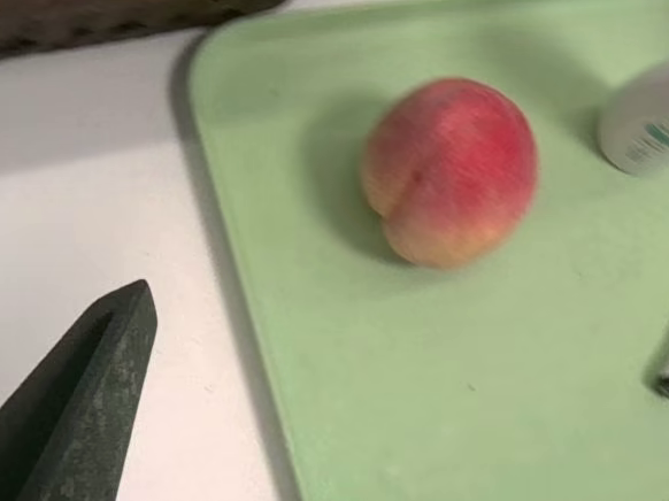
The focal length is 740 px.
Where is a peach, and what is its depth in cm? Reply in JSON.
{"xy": [450, 170], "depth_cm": 26.8}
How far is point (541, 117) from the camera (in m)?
0.365
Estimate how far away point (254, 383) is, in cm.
31.0
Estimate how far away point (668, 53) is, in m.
0.391
